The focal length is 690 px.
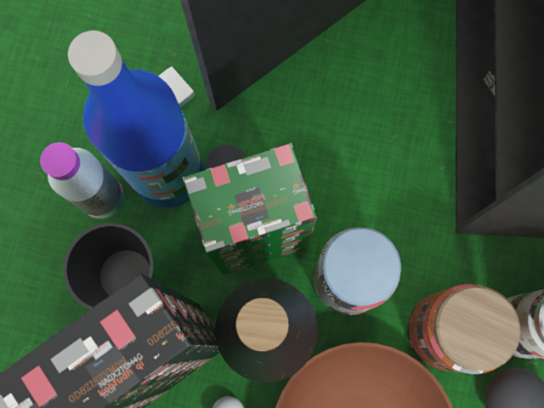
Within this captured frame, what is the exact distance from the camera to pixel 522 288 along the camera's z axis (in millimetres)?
696

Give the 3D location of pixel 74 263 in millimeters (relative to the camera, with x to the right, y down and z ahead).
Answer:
(-185, 56, 643)

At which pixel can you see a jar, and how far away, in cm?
[356, 271], 58.5 cm

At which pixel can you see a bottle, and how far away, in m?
(266, 330), 0.394 m

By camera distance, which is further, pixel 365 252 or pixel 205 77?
pixel 205 77

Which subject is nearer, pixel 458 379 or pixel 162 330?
pixel 162 330

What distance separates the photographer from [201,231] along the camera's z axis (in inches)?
21.26

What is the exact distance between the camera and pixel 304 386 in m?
0.655

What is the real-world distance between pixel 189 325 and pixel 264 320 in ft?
0.295

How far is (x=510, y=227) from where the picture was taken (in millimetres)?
659

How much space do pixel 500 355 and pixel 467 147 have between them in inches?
9.60

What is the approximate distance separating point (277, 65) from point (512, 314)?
35.5 centimetres

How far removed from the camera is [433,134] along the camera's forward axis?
73.0 centimetres

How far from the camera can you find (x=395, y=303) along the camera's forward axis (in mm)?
694

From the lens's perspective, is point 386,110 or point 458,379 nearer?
point 458,379

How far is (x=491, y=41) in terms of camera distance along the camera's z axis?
746 millimetres

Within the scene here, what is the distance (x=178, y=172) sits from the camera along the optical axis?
2.020ft

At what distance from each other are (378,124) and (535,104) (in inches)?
7.22

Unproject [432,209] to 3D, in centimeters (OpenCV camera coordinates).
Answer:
(16.7, 0.6, 71.4)
